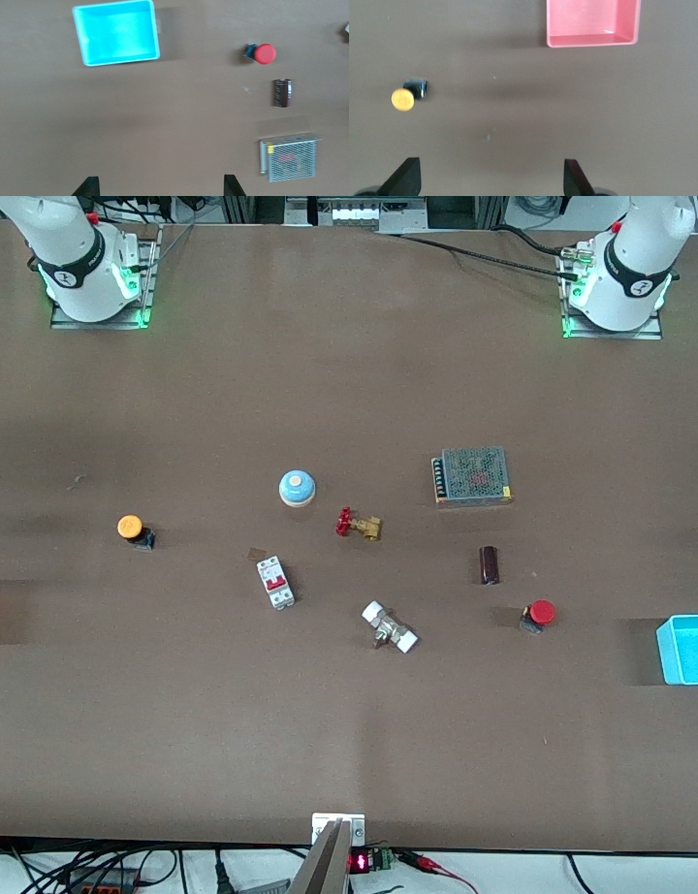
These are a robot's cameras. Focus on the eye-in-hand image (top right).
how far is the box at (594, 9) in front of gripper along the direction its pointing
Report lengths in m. 0.304 meters
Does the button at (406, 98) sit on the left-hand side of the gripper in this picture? yes
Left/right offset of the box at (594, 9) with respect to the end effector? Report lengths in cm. right by 16.8 centimeters
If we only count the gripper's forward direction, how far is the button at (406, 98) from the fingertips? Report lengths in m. 0.259 meters
